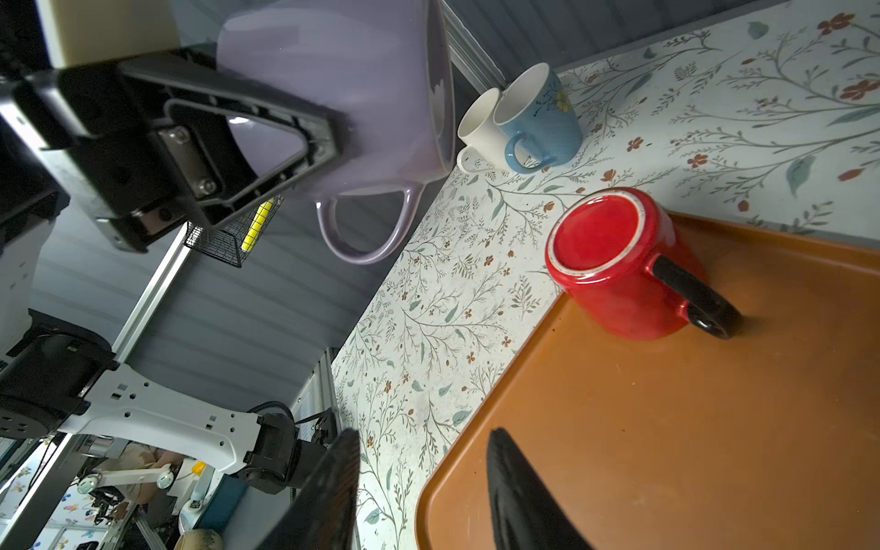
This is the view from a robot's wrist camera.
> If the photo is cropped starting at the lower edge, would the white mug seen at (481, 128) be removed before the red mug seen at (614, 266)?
no
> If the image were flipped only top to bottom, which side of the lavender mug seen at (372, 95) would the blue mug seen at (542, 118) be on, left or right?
right
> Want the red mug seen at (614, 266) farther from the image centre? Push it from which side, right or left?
left
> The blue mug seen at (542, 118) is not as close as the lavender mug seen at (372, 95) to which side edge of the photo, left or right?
left
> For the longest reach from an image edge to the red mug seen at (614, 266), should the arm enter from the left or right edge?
left
